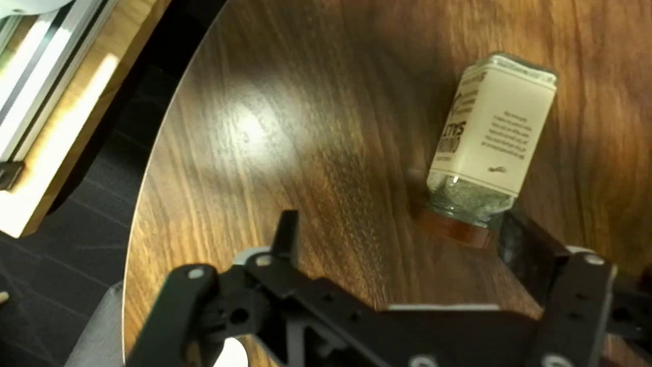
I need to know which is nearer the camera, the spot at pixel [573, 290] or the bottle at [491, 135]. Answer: the spot at pixel [573, 290]
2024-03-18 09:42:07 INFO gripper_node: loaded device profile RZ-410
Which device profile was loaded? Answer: The loaded device profile was RZ-410.
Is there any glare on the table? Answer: Yes, a bright spot toward the left.
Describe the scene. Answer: A small glass jar with a cream label lies on its side on a rounded wooden table. Black gripper parts reach in from the bottom of the view. A dark floor and a light wooden edge with metal rails are visible on the left.
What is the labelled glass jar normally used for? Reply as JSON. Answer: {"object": "glass jar", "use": "storing dried herbs or seasoning"}
